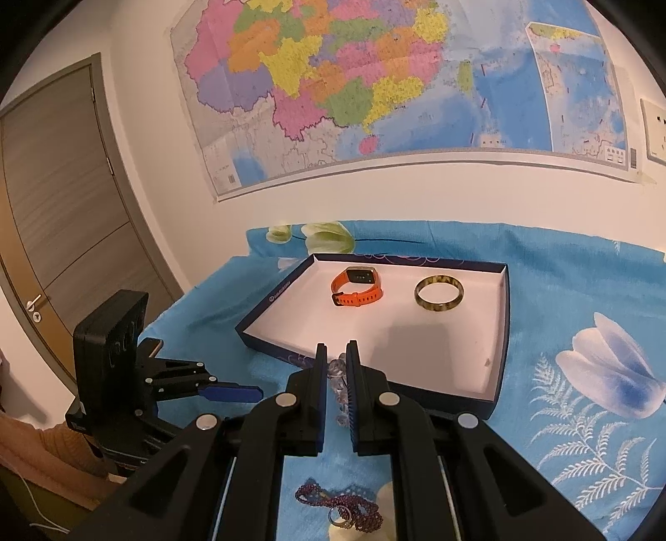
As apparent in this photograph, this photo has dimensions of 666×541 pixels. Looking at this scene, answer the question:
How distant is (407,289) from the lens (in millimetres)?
320

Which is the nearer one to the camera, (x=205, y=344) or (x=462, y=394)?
(x=462, y=394)

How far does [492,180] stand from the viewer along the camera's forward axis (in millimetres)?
282

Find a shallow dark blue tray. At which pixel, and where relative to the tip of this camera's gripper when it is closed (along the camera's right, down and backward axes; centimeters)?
(266, 306), offset (-9.6, -1.2, -21.8)

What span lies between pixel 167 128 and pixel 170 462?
37.64 inches

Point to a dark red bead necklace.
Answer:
[345, 507]

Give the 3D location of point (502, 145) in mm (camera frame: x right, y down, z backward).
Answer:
(221, -187, -243)

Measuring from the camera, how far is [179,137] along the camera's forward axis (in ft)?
1.94

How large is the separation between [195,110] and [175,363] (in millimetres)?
658

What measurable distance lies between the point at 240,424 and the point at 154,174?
120.1 cm

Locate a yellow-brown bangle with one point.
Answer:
[438,294]

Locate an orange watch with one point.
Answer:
(357, 285)

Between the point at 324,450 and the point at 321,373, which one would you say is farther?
the point at 324,450

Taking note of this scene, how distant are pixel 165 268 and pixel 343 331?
1.31 m

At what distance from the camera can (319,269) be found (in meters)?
0.42

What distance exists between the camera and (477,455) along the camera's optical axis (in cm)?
4.7

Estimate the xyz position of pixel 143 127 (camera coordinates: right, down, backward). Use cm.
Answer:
(-79.7, -67.2, -67.9)

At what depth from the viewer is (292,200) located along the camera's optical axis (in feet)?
1.68

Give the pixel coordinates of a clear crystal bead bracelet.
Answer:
[339,374]

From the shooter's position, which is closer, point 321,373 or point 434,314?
point 321,373

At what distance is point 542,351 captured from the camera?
0.18 m

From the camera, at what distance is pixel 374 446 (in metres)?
0.06
